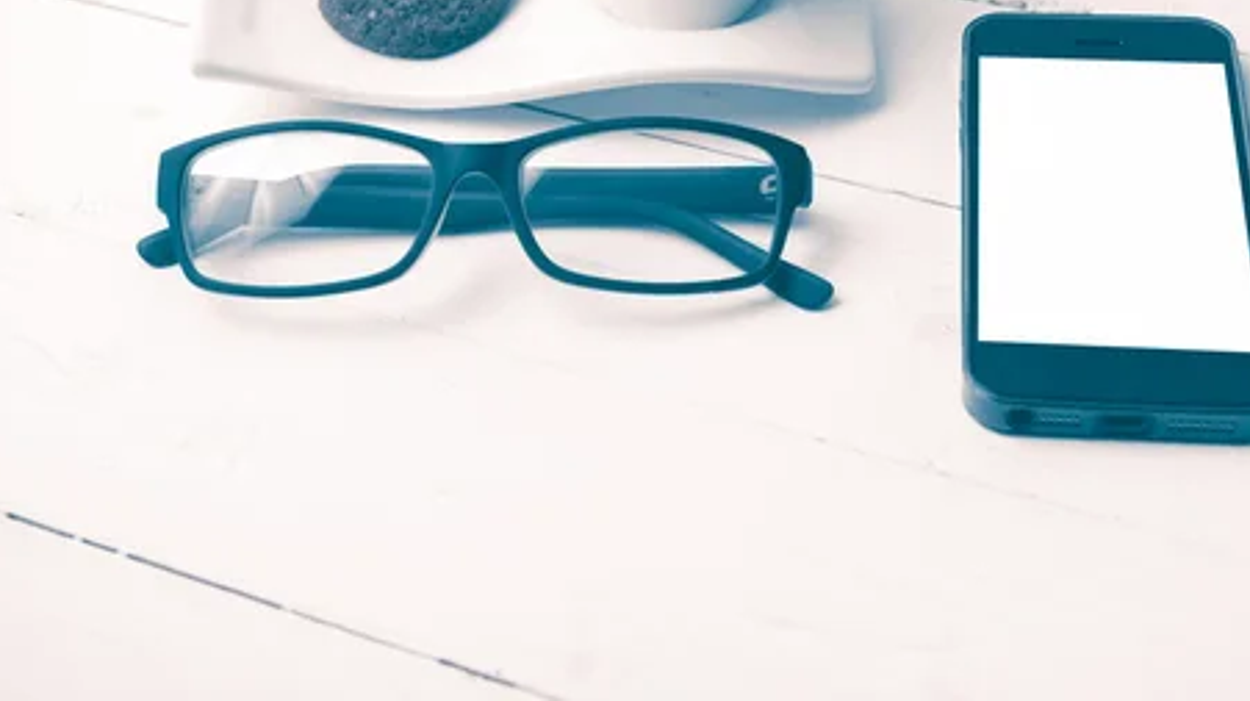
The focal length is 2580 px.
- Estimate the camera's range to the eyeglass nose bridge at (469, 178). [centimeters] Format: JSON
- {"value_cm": 55.7}
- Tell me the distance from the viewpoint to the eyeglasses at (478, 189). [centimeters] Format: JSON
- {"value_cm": 55.6}
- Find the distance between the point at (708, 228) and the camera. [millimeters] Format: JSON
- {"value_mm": 546}
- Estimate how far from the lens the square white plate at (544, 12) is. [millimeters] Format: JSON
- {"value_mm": 575}
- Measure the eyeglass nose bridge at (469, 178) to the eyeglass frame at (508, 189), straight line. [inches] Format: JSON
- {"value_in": 0.6}
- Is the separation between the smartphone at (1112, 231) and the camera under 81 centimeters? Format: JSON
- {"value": true}
